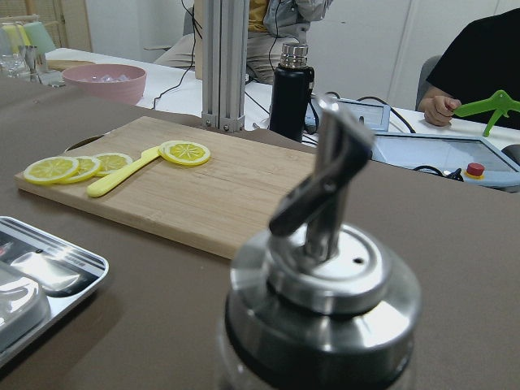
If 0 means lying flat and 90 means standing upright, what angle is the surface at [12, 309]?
roughly 1 degree
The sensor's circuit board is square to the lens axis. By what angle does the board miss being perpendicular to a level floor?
roughly 32 degrees
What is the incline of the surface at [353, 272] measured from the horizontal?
roughly 3 degrees
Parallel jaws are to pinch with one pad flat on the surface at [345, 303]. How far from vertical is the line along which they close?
roughly 68 degrees
